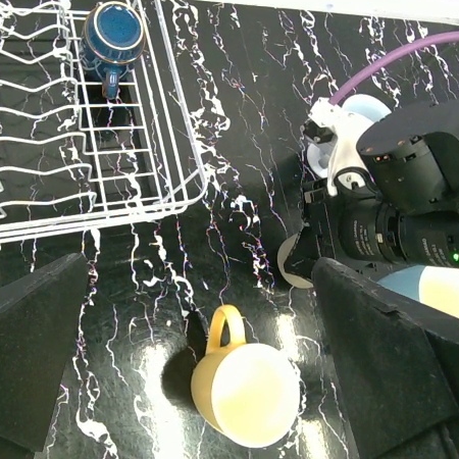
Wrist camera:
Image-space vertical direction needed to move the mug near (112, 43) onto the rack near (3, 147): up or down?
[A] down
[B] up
A
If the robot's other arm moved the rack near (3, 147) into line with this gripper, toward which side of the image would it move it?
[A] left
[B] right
B
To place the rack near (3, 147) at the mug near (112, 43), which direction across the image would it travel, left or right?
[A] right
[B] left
A
